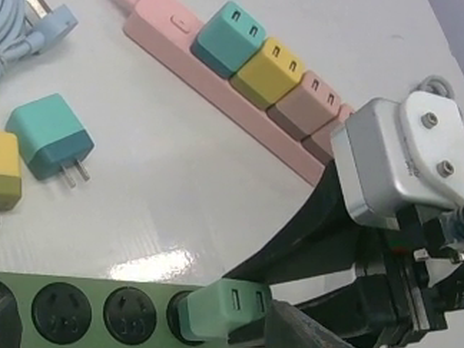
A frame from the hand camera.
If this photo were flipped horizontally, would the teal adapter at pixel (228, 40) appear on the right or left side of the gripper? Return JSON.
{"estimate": "left"}

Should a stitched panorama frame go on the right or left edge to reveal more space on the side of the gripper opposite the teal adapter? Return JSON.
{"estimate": "left"}

